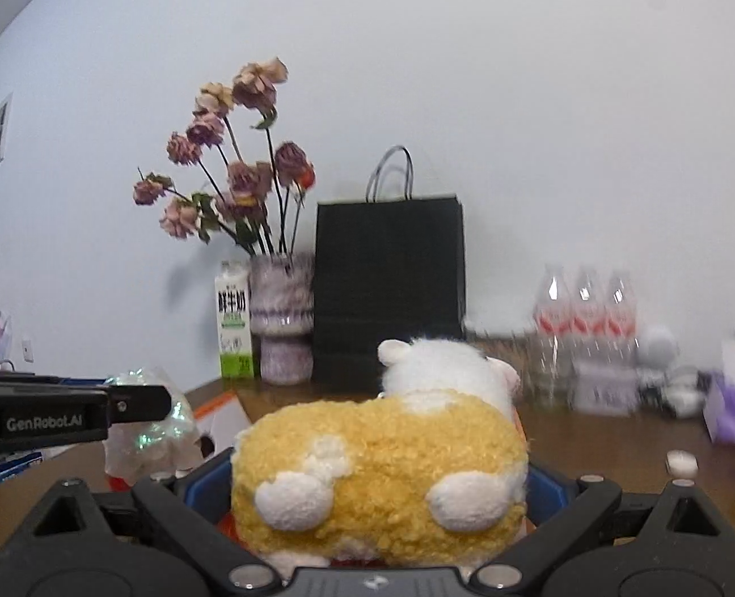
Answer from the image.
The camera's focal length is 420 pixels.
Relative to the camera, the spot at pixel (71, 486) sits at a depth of 7 cm.
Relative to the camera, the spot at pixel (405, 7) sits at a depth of 73 cm.
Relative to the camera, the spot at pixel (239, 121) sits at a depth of 87 cm.
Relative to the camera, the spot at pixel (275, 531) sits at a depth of 9 cm.
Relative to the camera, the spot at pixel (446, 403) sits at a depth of 11 cm.
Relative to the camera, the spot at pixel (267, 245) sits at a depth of 74 cm.
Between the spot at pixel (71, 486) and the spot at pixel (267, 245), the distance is 69 cm.
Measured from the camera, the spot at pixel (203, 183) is 91 cm away.
